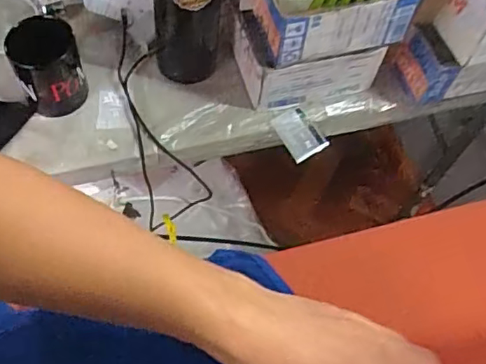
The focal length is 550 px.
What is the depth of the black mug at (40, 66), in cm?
67.5
